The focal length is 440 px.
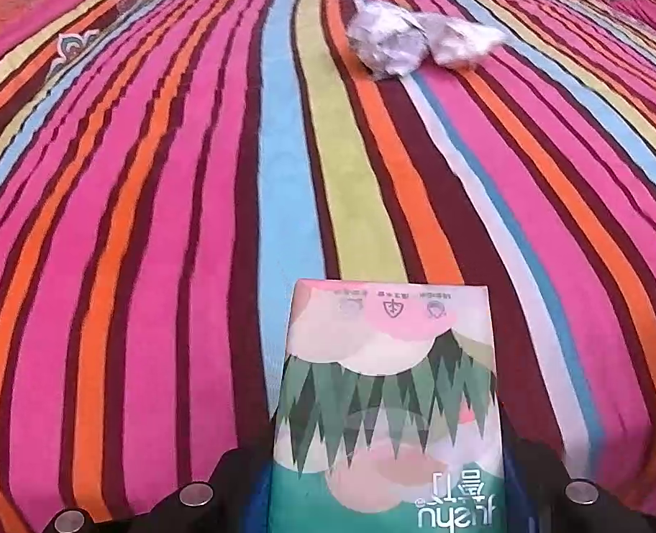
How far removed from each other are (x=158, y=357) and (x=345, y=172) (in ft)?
0.482

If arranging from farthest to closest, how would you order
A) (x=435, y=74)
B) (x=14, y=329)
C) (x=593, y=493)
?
(x=435, y=74) → (x=14, y=329) → (x=593, y=493)

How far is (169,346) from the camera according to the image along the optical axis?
0.189m

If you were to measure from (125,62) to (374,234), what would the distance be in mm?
423

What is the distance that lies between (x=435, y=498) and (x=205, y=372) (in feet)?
0.419

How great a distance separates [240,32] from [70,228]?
1.138 ft

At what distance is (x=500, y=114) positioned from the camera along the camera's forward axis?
30.8cm

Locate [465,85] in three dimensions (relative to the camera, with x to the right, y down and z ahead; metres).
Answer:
(0.112, -0.158, 0.344)

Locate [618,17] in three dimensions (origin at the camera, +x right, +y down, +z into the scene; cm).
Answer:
(55.6, -52.5, 64.3)

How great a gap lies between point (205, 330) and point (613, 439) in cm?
18.7

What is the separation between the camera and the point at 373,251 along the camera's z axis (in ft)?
0.701

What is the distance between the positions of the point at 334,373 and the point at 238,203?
169mm

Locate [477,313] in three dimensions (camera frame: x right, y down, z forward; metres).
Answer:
(0.036, 0.011, 0.102)

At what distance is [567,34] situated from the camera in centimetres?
49.2

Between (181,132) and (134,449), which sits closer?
(134,449)

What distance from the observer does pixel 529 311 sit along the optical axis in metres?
0.185

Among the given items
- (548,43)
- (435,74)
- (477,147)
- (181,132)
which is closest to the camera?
(477,147)

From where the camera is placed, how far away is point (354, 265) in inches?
8.21

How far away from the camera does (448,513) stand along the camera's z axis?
0.241 feet

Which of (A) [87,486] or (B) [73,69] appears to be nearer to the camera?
(A) [87,486]

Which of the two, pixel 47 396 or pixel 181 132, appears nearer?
pixel 47 396

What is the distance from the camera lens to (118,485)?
6.01 inches

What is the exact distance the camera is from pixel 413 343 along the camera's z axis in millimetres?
99
